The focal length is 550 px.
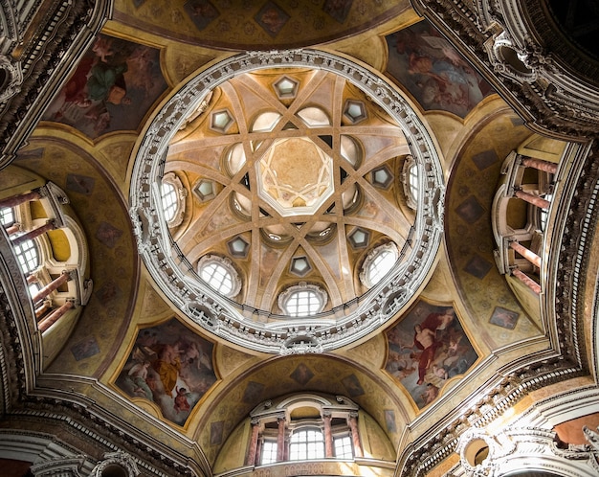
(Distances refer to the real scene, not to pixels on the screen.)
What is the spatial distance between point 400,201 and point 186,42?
40.3 ft

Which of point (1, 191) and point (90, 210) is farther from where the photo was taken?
point (90, 210)

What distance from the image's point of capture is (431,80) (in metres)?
17.0

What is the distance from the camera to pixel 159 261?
1973cm

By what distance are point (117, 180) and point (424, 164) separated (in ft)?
33.9

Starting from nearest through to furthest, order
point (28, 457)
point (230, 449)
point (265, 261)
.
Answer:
point (28, 457), point (230, 449), point (265, 261)

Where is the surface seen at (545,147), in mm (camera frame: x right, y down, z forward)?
(7018, -2603, 15555)

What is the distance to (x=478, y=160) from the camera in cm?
1748

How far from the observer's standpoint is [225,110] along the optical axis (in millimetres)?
24234

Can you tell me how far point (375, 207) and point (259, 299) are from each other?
6.93 metres

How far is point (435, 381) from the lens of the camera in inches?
717

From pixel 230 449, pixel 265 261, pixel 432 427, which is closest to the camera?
pixel 432 427

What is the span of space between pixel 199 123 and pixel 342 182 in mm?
7552

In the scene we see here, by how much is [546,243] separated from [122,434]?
1309cm

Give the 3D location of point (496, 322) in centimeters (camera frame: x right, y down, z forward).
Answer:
(629, 268, 1747)

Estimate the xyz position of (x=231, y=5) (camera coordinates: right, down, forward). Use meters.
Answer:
(-2.08, -7.10, 16.64)

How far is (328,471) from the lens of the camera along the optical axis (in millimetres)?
17234

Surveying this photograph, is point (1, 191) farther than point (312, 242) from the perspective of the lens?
No

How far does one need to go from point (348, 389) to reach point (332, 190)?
10412 mm

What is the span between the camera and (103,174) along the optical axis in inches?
698

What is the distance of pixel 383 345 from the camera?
65.3ft

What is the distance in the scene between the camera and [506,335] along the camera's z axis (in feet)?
55.9
